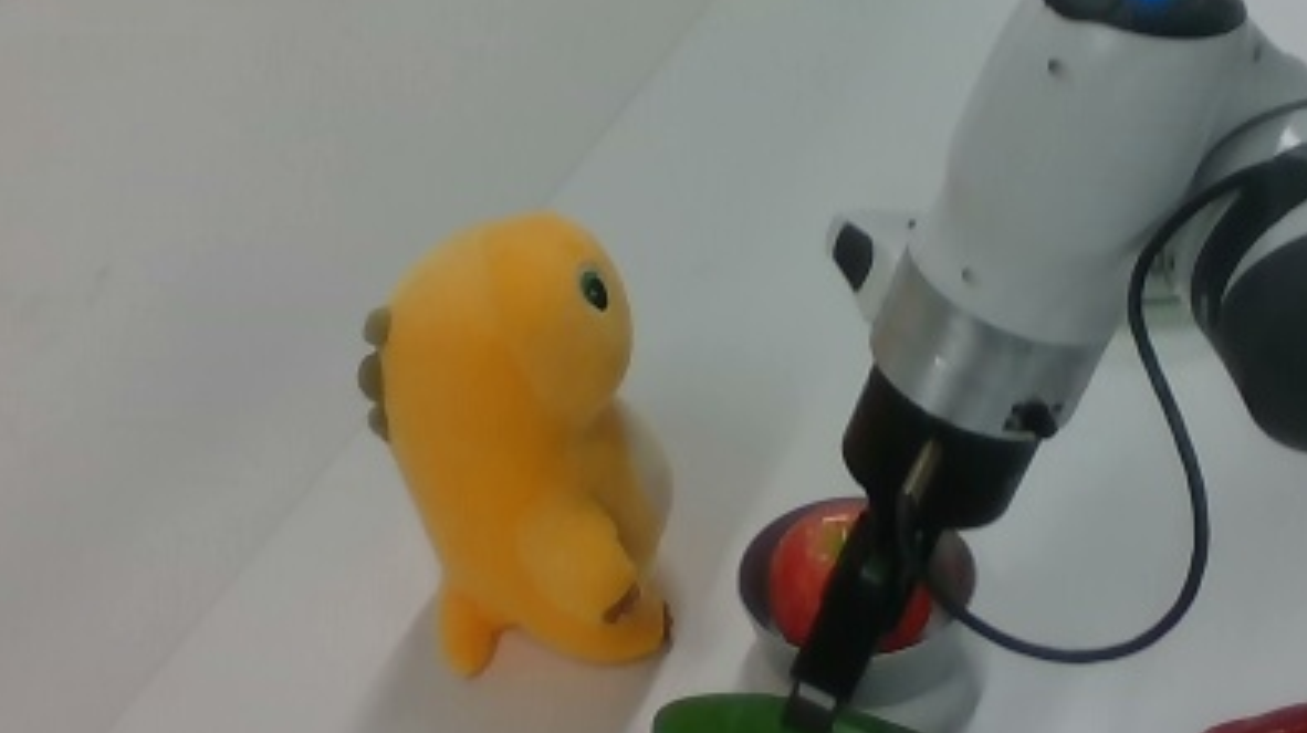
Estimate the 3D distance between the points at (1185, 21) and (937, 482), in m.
0.204
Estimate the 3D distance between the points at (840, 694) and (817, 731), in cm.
5.1
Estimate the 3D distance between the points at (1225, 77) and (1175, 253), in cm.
8.2
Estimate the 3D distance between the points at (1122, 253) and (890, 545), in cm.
15.9
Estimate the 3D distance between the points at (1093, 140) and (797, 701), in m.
0.275
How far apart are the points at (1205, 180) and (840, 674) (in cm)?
24.4
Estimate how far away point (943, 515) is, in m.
0.796
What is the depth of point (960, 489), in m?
0.788
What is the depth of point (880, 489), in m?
0.797
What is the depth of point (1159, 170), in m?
0.705
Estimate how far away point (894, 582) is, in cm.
80.9
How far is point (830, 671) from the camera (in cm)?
81.1
